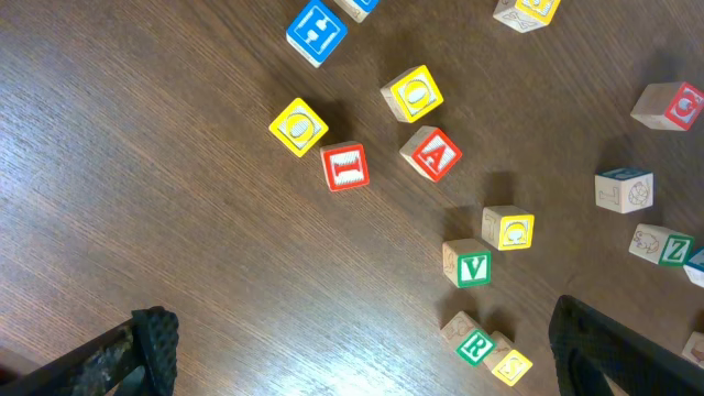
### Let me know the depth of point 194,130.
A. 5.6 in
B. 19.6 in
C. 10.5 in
C.

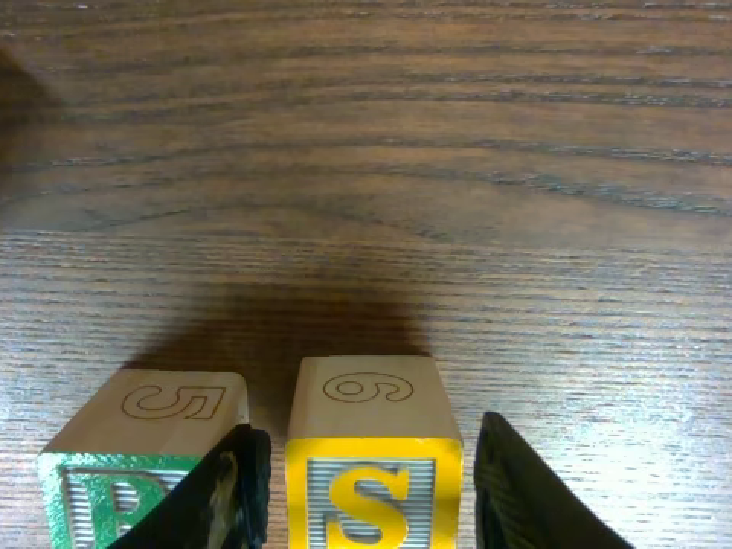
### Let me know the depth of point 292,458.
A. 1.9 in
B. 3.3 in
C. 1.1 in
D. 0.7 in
B.

